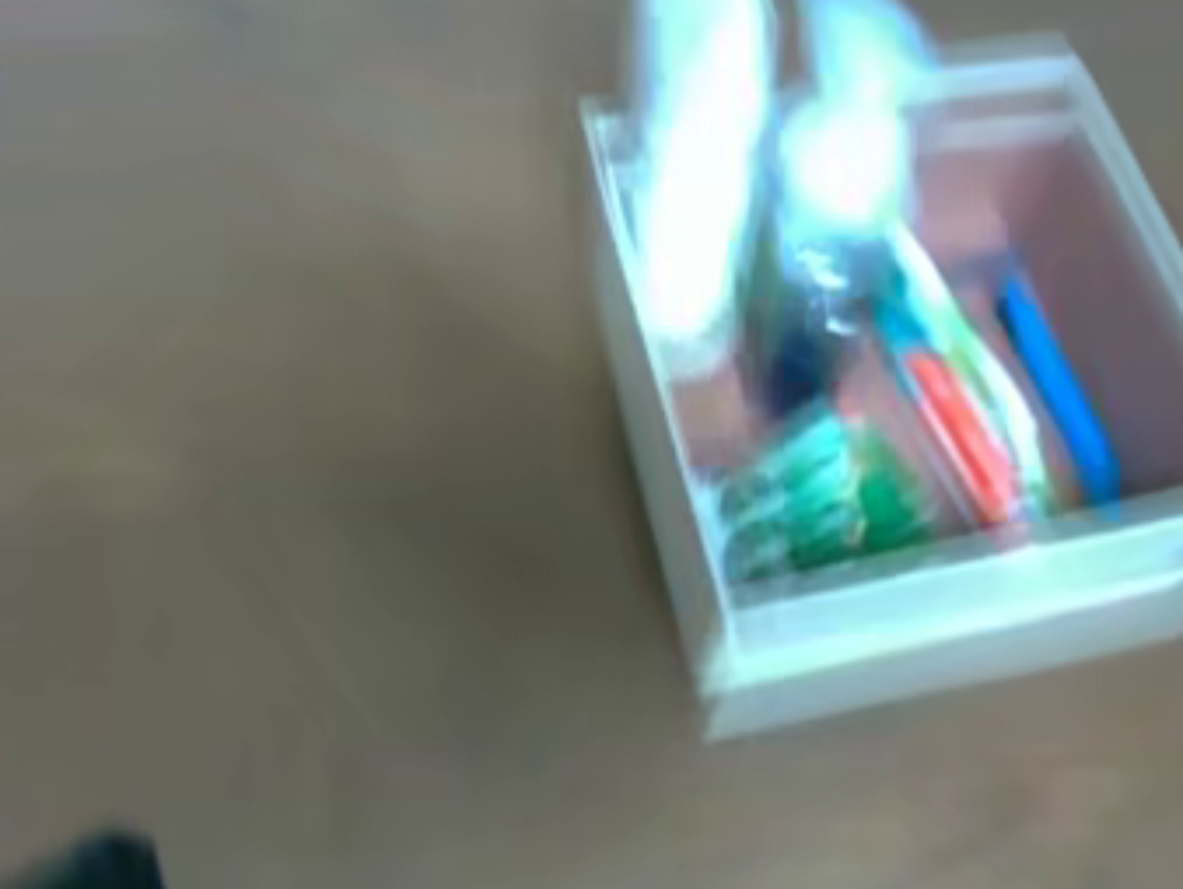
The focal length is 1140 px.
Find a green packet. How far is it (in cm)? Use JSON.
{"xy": [824, 502], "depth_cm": 40.5}
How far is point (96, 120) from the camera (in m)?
0.503
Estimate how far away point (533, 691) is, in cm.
40.7
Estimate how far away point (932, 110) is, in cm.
42.7
